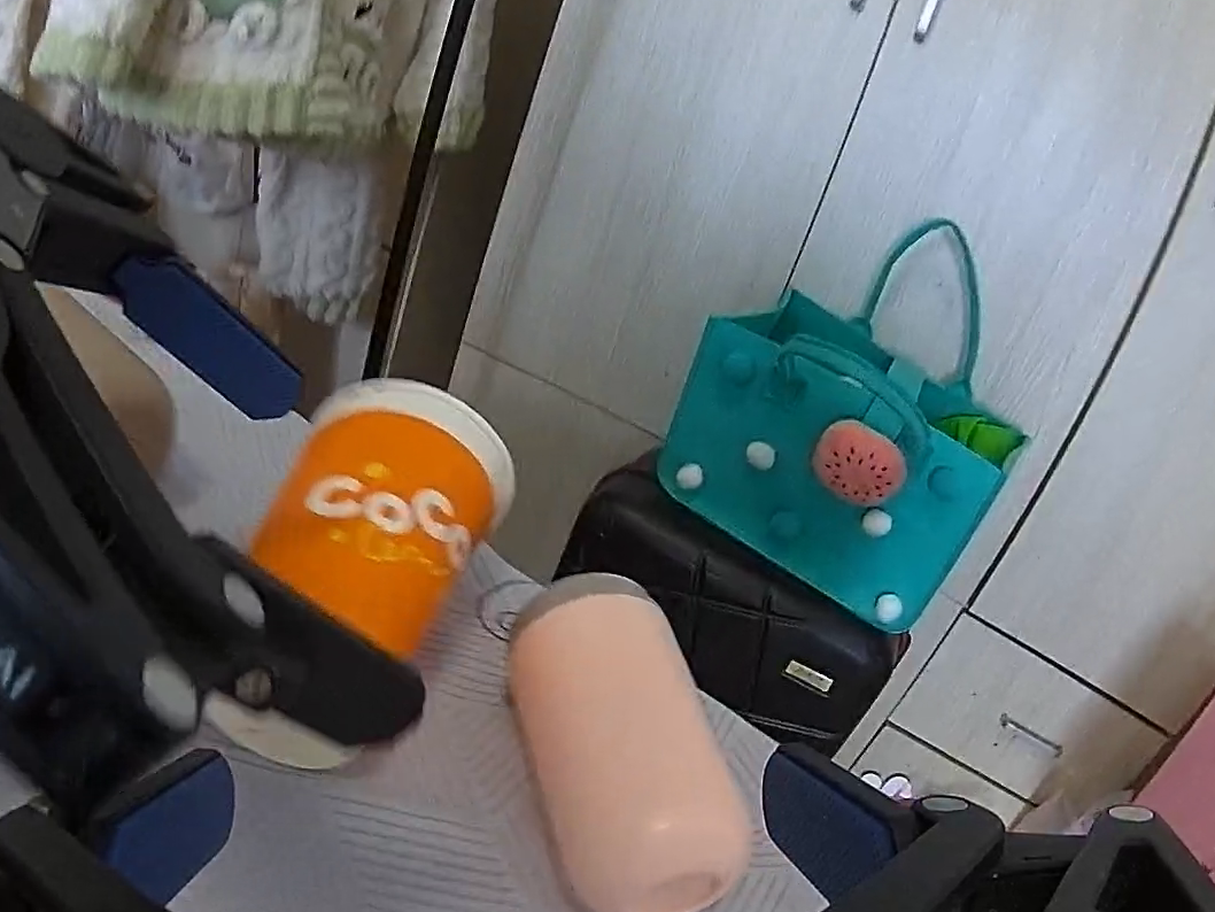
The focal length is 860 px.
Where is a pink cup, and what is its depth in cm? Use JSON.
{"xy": [649, 822], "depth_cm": 23.4}
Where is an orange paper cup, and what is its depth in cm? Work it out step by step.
Pixel: (401, 480)
Edges: (305, 448), (469, 556)
Apparent size = √((469 - 305)² + (556 - 448)²) = 196 px
True size ≈ 7.2 cm
Depth = focal length × true size / apparent size = 860 × 7.2 / 196 = 31.6 cm
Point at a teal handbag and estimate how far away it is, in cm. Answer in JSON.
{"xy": [821, 449], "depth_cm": 67.9}
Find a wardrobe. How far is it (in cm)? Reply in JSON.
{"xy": [1090, 13], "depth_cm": 55.1}
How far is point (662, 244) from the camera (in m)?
0.885
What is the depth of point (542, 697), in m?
0.282
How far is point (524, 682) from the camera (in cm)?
29.2
